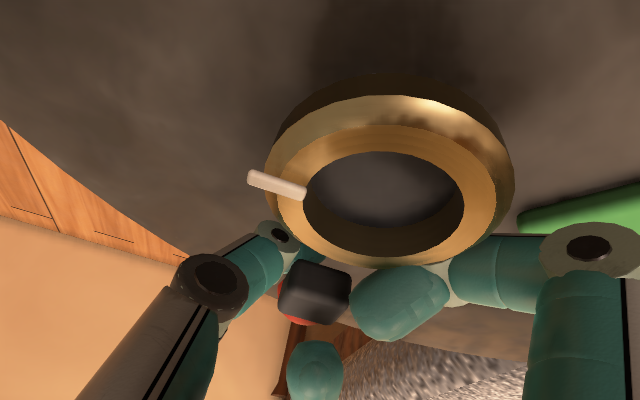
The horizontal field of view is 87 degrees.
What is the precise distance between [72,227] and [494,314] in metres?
1.303

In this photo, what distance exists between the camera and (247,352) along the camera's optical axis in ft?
3.619

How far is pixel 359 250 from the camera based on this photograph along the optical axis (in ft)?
0.299

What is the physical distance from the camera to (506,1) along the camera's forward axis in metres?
0.083

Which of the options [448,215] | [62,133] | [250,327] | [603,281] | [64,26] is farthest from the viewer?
[250,327]

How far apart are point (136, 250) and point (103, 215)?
18.6cm

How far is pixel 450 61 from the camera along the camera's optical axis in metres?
0.096

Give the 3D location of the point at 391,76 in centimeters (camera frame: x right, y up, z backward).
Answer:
(1.3, 2.3, -6.3)

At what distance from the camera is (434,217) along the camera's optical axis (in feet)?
0.290

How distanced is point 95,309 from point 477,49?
126.5 cm

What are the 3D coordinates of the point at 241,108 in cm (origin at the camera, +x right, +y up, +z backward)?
(-2.8, 3.2, -11.9)

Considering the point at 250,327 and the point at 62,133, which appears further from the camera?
the point at 250,327

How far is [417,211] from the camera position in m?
0.089

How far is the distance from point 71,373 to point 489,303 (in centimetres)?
120.9

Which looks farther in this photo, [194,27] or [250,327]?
[250,327]

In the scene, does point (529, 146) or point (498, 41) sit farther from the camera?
point (529, 146)

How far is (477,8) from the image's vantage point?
85 mm

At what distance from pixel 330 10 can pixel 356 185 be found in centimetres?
4.8

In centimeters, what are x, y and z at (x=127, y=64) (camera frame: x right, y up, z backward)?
(-6.4, 4.5, -11.3)

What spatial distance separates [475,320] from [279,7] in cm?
20.0

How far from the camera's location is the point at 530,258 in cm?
7.3

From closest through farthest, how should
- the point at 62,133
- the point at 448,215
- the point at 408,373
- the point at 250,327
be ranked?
the point at 448,215
the point at 62,133
the point at 408,373
the point at 250,327

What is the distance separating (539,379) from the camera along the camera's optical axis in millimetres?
54
